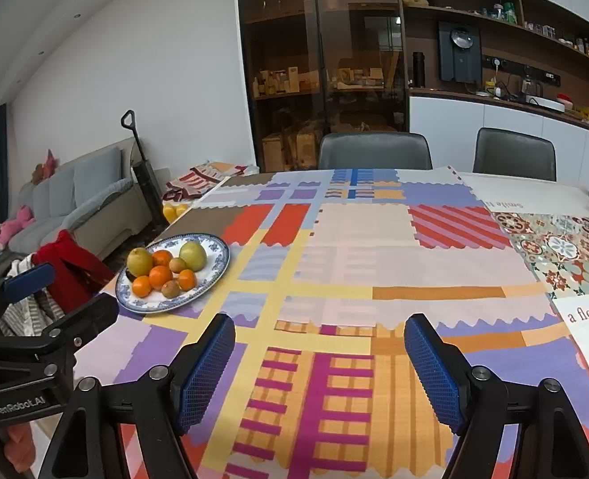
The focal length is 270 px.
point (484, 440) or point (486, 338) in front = Point (484, 440).
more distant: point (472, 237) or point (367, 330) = Point (472, 237).
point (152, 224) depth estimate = 225.7 cm.
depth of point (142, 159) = 189.1 cm.
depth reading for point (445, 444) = 16.1 cm.
